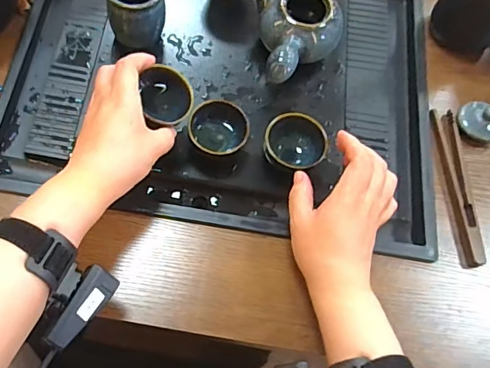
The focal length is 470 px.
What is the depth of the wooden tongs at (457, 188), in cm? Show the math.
Edge pixels: (436, 110), (472, 268)
Real size ≈ 17.1 cm
Size in pixels = √((472 - 436)² + (268 - 110)²) = 162 px
Distance = focal length × real size / size in pixels = 470 × 17.1 / 162 = 49.6 cm
